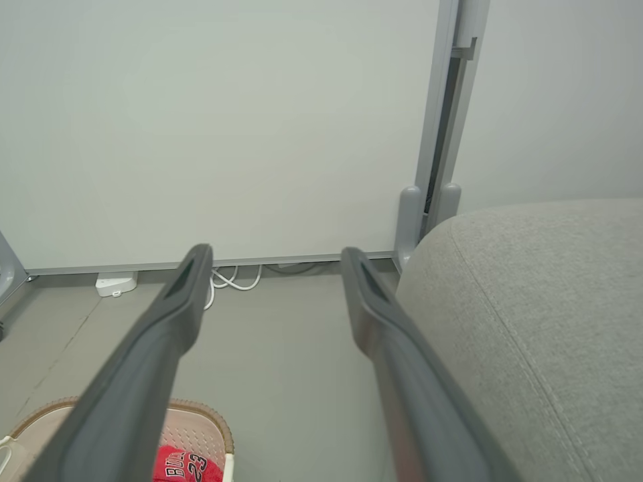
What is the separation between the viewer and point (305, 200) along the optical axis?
26.94 inches

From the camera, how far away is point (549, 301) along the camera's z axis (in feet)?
0.893

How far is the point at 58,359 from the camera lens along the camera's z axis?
61.3 cm

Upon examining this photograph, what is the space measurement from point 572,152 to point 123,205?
0.909 meters

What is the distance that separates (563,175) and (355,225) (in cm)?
42.0

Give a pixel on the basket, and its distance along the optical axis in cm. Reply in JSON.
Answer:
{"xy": [195, 431], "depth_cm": 40.9}

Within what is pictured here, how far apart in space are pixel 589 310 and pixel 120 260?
2.726 feet

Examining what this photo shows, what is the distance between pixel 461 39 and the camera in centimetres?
54.8

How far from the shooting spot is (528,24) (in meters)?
0.542

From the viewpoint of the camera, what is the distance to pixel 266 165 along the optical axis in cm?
63.4

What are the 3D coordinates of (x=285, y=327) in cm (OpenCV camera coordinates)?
(-7.7, 18.4, 69.4)

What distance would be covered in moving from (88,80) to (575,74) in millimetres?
843

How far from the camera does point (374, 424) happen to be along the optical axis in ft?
1.754

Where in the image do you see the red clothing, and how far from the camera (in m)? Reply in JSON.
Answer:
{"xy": [188, 464], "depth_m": 0.410}

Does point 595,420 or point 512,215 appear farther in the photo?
point 512,215

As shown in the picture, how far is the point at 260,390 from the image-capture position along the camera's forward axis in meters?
0.577

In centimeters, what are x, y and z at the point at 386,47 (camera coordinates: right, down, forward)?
(10.5, -31.4, 54.0)

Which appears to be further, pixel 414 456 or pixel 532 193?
pixel 532 193

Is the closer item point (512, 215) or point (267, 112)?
point (512, 215)
